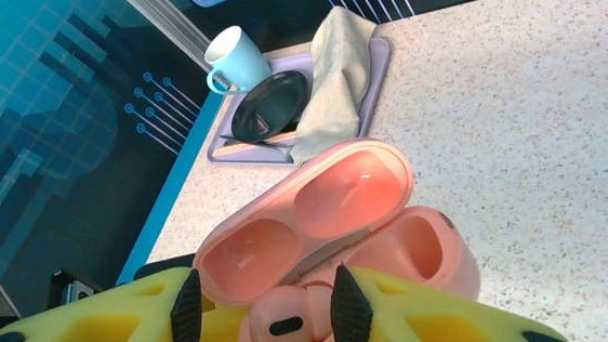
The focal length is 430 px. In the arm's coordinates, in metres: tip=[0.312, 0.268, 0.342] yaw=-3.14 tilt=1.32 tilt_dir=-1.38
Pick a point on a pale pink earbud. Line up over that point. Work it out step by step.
Pale pink earbud: at (289, 317)
Going straight down, the gripper lands at: (307, 311)
Error right in the picture ≈ -0.006 m
Error up in the picture ≈ 0.000 m
Picture right, in the arm's axes = (cos(yaw), sin(yaw)) = (cos(-3.14), sin(-3.14)) = (-1.000, -0.002)
Picture up, in the arm's axes = (-sin(yaw), cos(yaw)) = (0.002, -1.000)
Move = error right · picture right + error up · picture up = -0.006 · (-1.000, -0.002) + 0.000 · (0.002, -1.000) = (0.006, 0.000) m
New position = tip + move = (0.312, 0.268) + (0.006, 0.000) = (0.318, 0.268) m
Length of the move = √(0.006² + 0.000²) = 0.006 m
Lined up already (within 0.02 m)? 0.006 < 0.02, so yes
